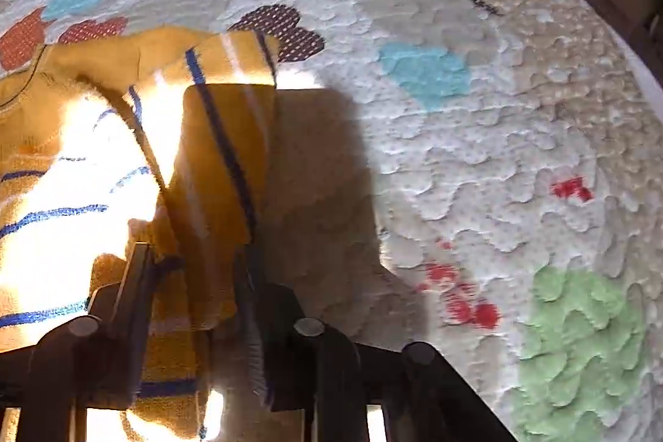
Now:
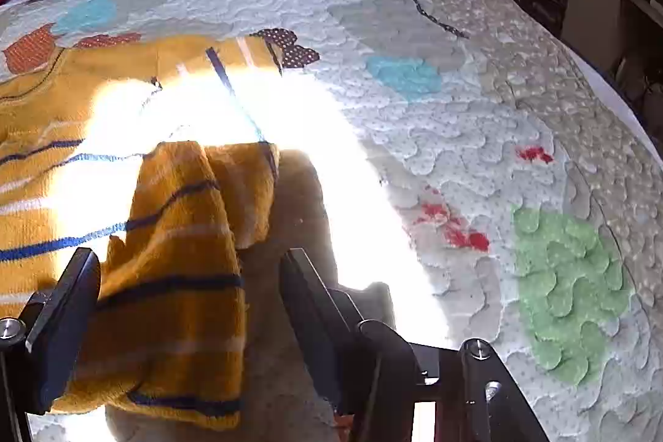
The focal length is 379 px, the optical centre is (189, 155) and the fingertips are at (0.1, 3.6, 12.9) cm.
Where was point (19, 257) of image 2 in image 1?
out of view
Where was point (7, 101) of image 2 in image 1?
out of view
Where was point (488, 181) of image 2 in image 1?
[512, 229]
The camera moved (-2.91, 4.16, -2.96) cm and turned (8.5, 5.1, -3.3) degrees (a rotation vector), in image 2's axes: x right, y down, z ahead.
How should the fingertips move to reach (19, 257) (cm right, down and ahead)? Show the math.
Same point in image 1: out of view, so can't triangulate
Estimated depth ~ 13.8 cm
Right of the camera ~ -6.8 cm
Down from the camera ~ 4.1 cm
Offset = (right, down, depth) - fingertips = (-6.8, 4.1, 13.8) - (0.1, 3.6, 12.9) = (-6.9, 0.5, 0.9) cm
Between the fingers? no
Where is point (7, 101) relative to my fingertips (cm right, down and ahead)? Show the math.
Same point in image 1: out of view, so can't triangulate
Estimated depth ~ 30.1 cm
Right of the camera ~ -15.9 cm
Down from the camera ~ -4.8 cm
Offset = (right, down, depth) - fingertips = (-15.9, -4.8, 30.1) - (0.1, 3.6, 12.9) = (-16.0, -8.4, 17.2) cm
Between the fingers? no
